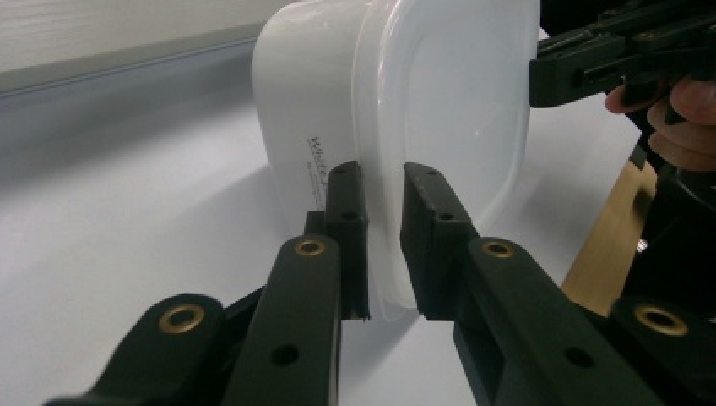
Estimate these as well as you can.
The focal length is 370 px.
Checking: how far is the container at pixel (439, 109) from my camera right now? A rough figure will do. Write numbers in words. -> six inches
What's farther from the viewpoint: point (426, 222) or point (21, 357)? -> point (21, 357)
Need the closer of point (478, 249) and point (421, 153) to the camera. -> point (478, 249)
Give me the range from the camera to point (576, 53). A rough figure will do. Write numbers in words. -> six inches
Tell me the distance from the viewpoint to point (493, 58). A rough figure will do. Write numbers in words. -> six inches
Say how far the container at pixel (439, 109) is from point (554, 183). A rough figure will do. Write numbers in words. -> eight inches
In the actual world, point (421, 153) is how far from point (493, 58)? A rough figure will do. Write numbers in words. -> two inches
